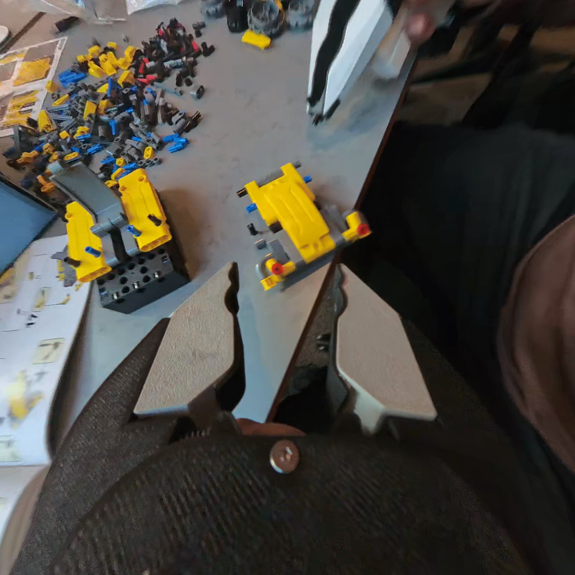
The camera sees pixel (58, 86) at a depth of 31.2 cm.
For pixel (415, 196) versus pixel (139, 312), the deeper object is pixel (415, 196).
The estimated depth of pixel (55, 207) from the camera is 23.5 cm.
The photo places pixel (273, 385) at a depth of 15.8 cm.
